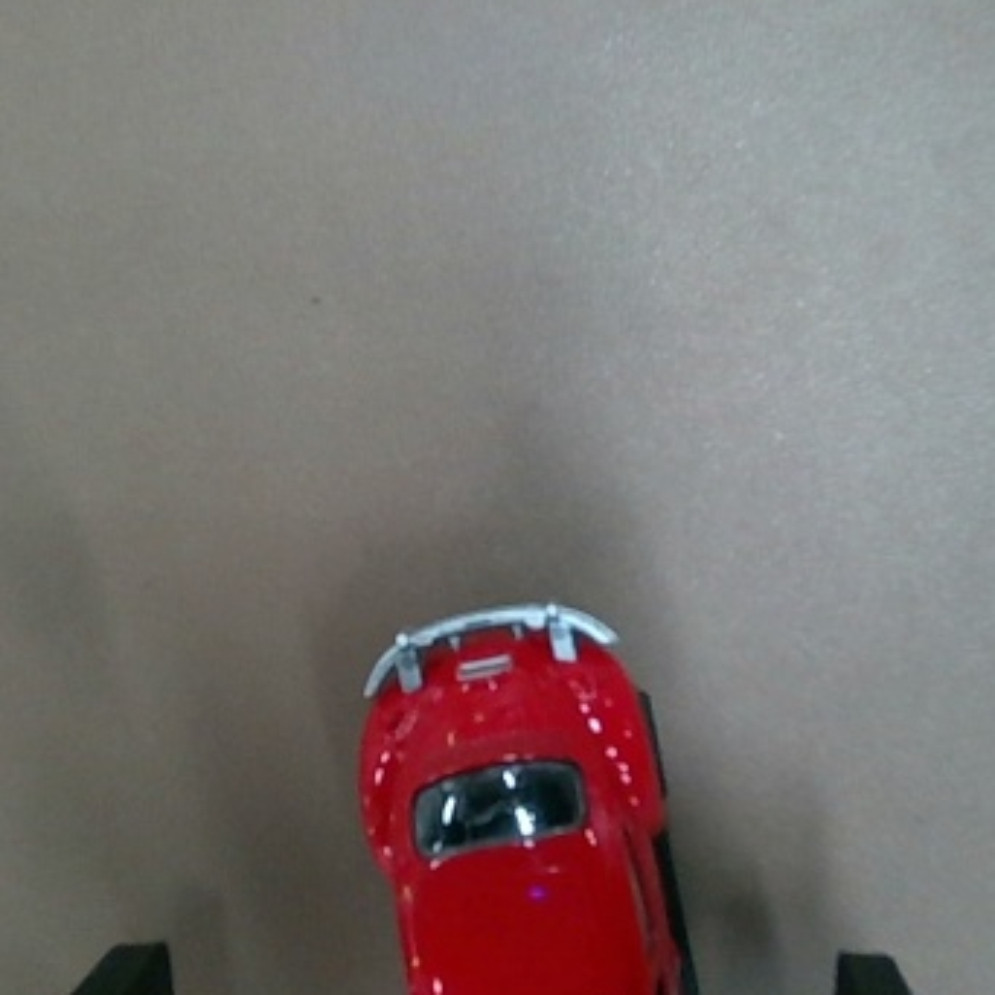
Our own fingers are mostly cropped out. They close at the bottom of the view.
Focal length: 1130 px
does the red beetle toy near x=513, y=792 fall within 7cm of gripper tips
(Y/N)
Y.
